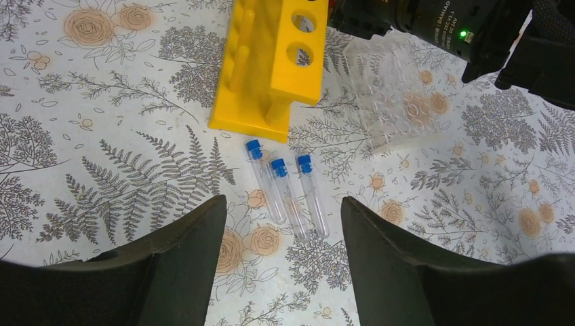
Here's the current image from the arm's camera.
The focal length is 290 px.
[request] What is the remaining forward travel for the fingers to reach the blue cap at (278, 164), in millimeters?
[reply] Roughly 104 mm
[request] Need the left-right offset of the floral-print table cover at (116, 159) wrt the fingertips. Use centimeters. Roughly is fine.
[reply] 15 cm left
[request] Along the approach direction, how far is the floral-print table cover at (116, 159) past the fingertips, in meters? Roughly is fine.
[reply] Roughly 0.08 m
